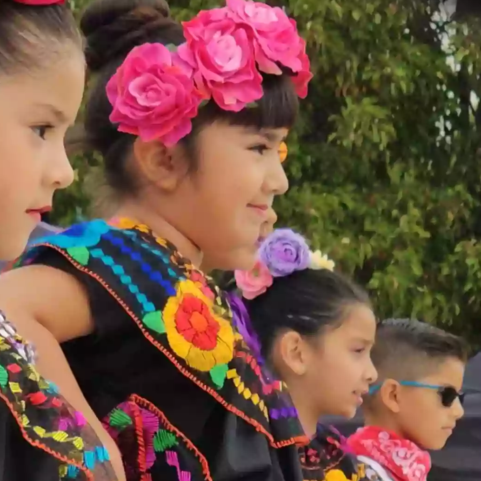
Can u tell how long the blue sunglasses near (x=441, y=390) is
Answer in centimeters. No need to be exact.
Answer: Roughly 13 centimeters at its longest.
I'm wondering how far the blue sunglasses near (x=441, y=390) is from the boy with sunglasses near (x=404, y=469). Answer in centimeters. No need to be exact.
Answer: approx 22 centimeters
Quick one: depth of the blue sunglasses near (x=441, y=390)? Answer in centimeters. No need to be exact.
Answer: 227 centimeters.
